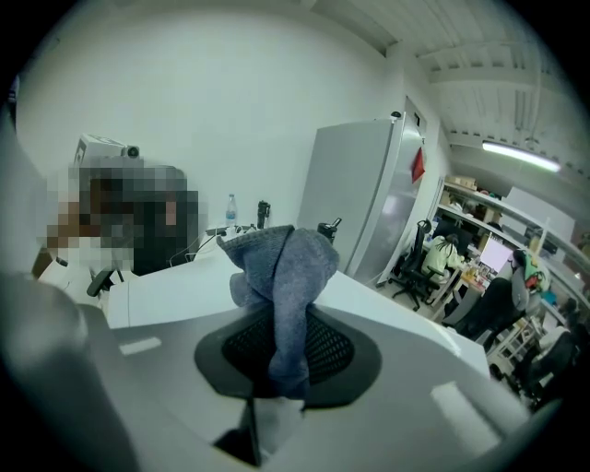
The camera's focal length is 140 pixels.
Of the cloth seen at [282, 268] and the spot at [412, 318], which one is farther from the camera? the spot at [412, 318]
